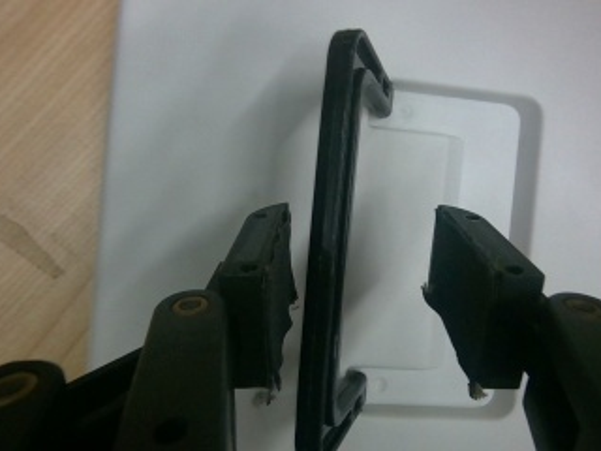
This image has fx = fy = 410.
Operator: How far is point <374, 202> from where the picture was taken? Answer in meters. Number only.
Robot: 0.143
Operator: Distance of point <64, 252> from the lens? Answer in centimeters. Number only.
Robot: 15.9
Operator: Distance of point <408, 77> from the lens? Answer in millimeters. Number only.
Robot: 143
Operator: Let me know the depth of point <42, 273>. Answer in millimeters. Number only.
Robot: 160
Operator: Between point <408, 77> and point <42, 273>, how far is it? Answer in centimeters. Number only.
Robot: 15.4
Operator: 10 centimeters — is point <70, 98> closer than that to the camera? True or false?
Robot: False
